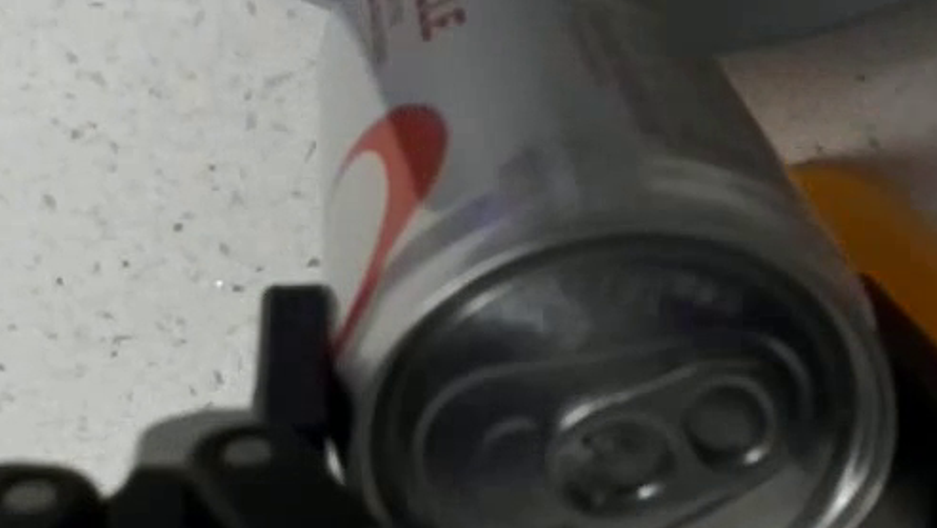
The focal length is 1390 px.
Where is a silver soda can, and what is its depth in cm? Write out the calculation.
Location: (610, 361)
Edges: (356, 419), (773, 152)
Apparent span = sqrt((773 - 356)**2 + (419 - 152)**2) = 495 px
Actual span ~ 5.3 cm
Distance = focal length * actual span / apparent span = 1390 * 5.3 / 495 = 14.9 cm
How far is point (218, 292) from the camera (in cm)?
30.1
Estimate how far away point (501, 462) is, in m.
0.144
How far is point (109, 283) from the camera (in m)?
0.299
